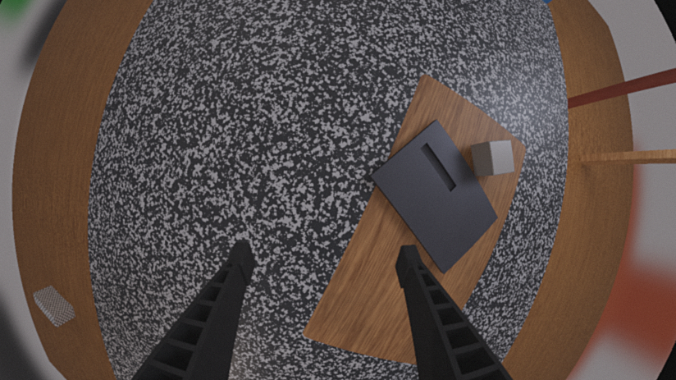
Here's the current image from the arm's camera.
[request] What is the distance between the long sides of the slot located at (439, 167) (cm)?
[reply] 1.3
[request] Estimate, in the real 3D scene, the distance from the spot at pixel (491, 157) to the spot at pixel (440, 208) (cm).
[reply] 9.6
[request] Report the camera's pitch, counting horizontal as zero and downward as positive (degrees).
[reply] 85
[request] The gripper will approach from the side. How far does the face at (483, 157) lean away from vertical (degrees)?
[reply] 0
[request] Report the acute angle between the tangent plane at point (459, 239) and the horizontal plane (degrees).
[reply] 0
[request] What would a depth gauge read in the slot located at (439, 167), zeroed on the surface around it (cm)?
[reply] 0.7
